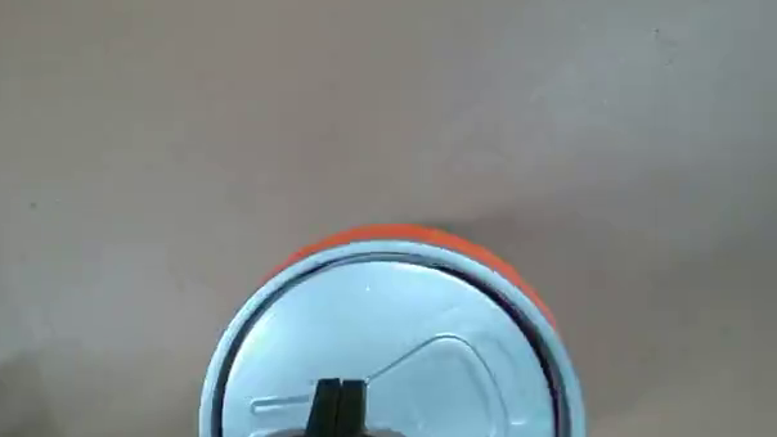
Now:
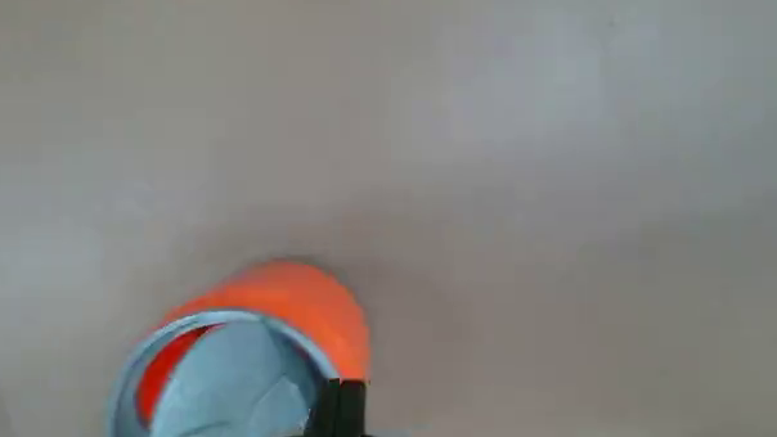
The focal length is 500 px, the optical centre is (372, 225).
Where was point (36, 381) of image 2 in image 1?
[96, 427]
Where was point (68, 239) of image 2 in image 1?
[121, 244]
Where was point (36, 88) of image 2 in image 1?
[73, 71]
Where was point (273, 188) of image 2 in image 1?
[362, 146]
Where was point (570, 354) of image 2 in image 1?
out of view
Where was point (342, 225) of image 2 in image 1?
[455, 179]
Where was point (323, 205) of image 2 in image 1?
[428, 157]
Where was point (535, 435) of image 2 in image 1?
[762, 430]
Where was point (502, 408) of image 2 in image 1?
[706, 396]
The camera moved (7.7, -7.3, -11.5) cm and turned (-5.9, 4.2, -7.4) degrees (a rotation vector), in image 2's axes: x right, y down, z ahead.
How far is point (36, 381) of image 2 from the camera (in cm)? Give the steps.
Same point in image 1: (96, 427)
Lens distortion: small
Without the rotation = (96, 427) rotated by (5.9, -4.2, 7.4) degrees = (35, 338)
Disparity in y = 338 - 381 = -43 px
Pixels from centre = 338 - 225 = 113 px
Depth = (focal length * move down - pixels from centre * move ahead) / disparity = (500 * (-7.3) - 113 * (-11.5)) / (-43) = (-3650 - (-1299.5)) / (-43) = -2350.5 / (-43) = 54.7 cm
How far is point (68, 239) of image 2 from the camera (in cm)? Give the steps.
Same point in image 1: (121, 244)
Lens distortion: small
Without the rotation = (121, 244) rotated by (5.9, -4.2, 7.4) degrees = (75, 156)
Disparity in y = 156 - 239 = -83 px
Pixels from centre = 156 - 225 = -69 px
Depth = (focal length * move down - pixels from centre * move ahead) / disparity = (500 * (-7.3) - (-69) * (-11.5)) / (-83) = (-3650 - 793.5) / (-83) = -4443.5 / (-83) = 53.5 cm
